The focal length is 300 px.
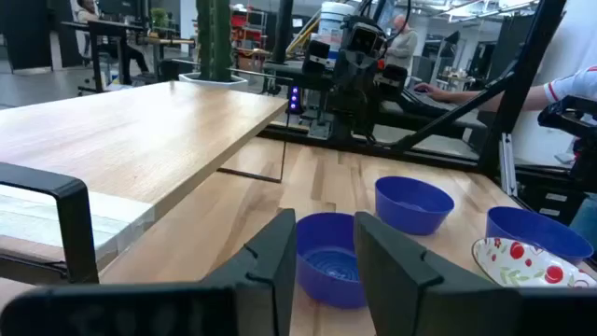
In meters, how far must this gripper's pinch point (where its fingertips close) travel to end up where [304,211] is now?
0.353

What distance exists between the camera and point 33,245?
126mm

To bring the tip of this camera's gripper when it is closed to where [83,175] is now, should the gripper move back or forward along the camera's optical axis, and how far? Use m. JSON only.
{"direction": "forward", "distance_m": 0.069}

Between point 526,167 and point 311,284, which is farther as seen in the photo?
point 526,167

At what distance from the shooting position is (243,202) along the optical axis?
0.462 m

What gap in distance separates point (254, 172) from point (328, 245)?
25.3 cm

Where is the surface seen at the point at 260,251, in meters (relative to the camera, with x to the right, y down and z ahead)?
(-0.010, 0.019, 0.073)

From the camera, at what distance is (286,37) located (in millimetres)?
1147

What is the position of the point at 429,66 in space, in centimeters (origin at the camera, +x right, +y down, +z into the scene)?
(163.8, -133.3, 383.0)

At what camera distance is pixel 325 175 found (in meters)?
0.604

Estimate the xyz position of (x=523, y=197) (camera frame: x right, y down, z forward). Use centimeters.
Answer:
(55.8, 6.5, 74.9)

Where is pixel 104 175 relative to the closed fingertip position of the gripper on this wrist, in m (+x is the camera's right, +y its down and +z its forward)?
(-0.130, -0.016, 0.073)

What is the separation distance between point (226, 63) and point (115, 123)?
46.7 centimetres

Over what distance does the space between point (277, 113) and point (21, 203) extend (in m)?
0.303

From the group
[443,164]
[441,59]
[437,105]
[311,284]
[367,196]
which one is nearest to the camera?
[311,284]

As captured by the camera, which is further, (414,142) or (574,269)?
(414,142)

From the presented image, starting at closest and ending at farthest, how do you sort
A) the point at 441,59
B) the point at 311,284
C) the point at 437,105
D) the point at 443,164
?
1. the point at 311,284
2. the point at 443,164
3. the point at 437,105
4. the point at 441,59

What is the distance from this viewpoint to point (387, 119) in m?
1.103

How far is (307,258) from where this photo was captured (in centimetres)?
35.3

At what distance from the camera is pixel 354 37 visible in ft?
1.820

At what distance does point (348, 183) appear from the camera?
579mm

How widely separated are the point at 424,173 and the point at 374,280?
0.667 metres

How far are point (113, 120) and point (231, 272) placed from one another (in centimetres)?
27.6

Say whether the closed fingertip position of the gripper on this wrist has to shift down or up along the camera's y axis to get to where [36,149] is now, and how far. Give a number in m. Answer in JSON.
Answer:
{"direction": "up", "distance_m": 0.034}

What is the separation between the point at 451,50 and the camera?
146.18 inches

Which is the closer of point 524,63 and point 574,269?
point 574,269

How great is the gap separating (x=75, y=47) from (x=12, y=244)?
477.5 cm
